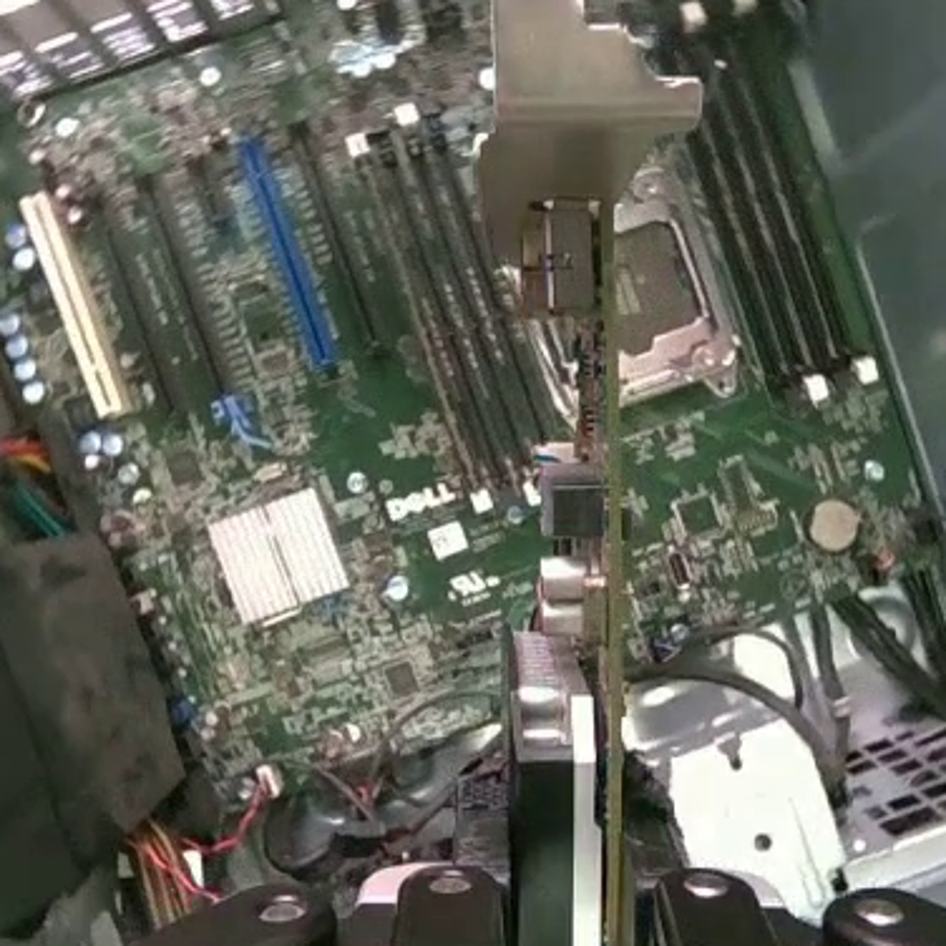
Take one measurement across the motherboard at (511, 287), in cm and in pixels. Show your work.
True size ≈ 31.2 cm
Endpoints: (52, 446), (821, 181)
Size in the image = √((821 - 52)² + (446 - 181)²) = 813 px
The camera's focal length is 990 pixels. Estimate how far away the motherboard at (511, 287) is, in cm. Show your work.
Depth = focal length × true size / size in the image = 990 × 31.2 / 813 = 38.0 cm
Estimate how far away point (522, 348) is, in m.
0.385
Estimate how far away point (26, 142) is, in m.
0.377
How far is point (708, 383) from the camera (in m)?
0.389
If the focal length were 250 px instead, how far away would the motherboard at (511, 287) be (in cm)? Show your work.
Depth = focal length × true size / size in the image = 250 × 31.2 / 813 = 9.6 cm
